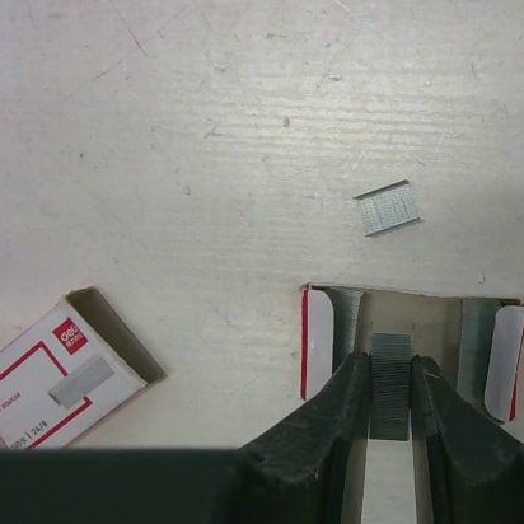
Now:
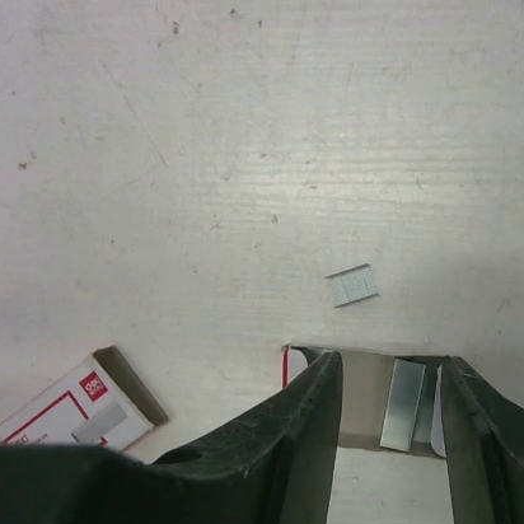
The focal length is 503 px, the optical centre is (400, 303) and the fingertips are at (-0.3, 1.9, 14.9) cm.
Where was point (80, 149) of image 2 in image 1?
[30, 31]
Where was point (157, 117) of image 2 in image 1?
out of view
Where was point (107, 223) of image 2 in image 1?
[73, 130]
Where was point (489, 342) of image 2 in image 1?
out of view
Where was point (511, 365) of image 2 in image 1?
out of view
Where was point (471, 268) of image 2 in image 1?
out of view
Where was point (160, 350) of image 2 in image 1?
[150, 291]
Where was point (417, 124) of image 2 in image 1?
out of view
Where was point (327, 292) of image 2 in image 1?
[356, 217]
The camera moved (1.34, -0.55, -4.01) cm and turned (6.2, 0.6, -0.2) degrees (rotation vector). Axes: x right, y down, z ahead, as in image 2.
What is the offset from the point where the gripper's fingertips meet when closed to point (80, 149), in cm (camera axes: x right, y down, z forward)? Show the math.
Match in image 1: (30, 31)
Lens distortion: small
With the camera's turn undone = (30, 31) rotated by (-6.2, -0.6, 0.2) degrees = (42, 95)
Shift in y = 95 - 149 = -54 px
Pixels from centre = 95 - 303 = -208 px
Depth = (focal length * move down - pixels from centre * move ahead) / shift = (503 * (-0.55) - (-208) * (-4.01)) / (-54) = (-276.65 - 834.08) / (-54) = -1110.73 / (-54) = 20.6 cm
Right of the camera ≈ -13.3 cm
Down from the camera ≈ -6.4 cm
Offset = (right, down, depth) - fingertips = (-13.3, -6.4, 20.6) - (-0.3, 1.9, 14.9) = (-13.0, -8.3, 5.7) cm
Between the fingers? no
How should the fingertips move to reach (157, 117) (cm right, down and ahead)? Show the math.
Match in image 1: out of view, so can't triangulate
Estimated depth ≈ 19.7 cm
Right of the camera ≈ -9.7 cm
Down from the camera ≈ -7.4 cm
Offset = (right, down, depth) - fingertips = (-9.7, -7.4, 19.7) - (-0.3, 1.9, 14.9) = (-9.4, -9.3, 4.8) cm
Between the fingers? no
